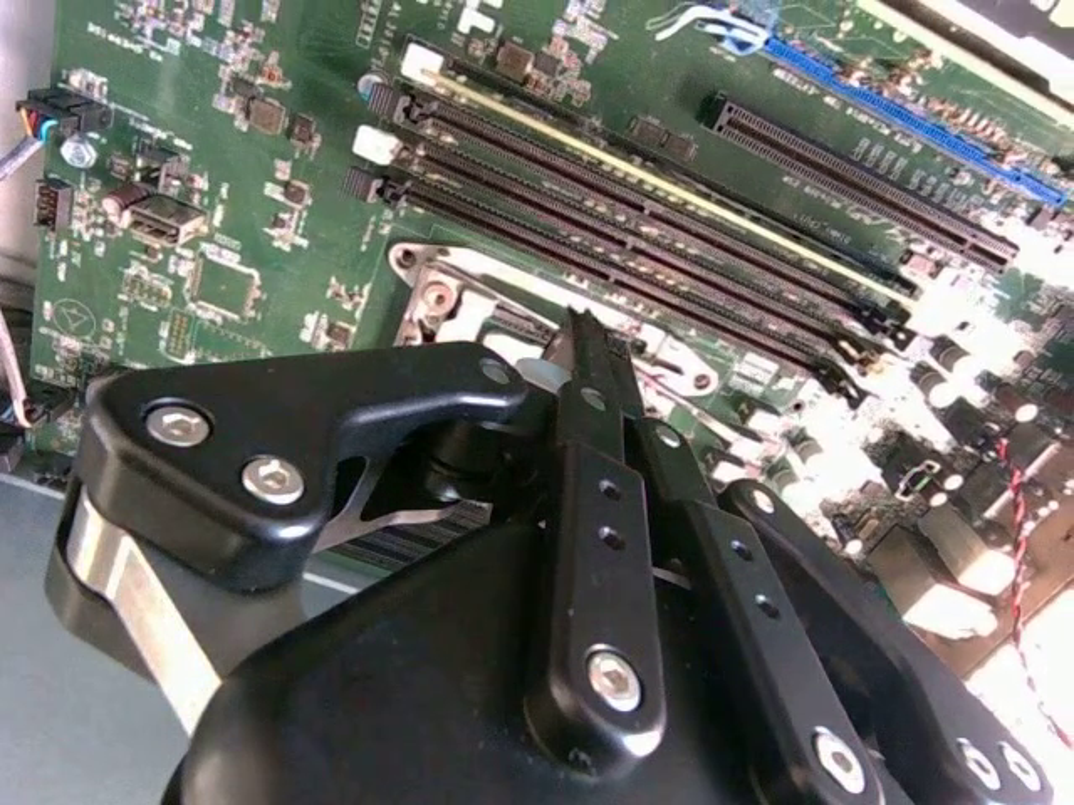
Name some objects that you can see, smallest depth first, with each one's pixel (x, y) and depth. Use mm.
- black expansion slot: [432, 116]; 160 mm
- black expansion slot: [804, 158]; 161 mm
- black expansion slot: [532, 200]; 172 mm
- green motherboard: [218, 213]; 179 mm

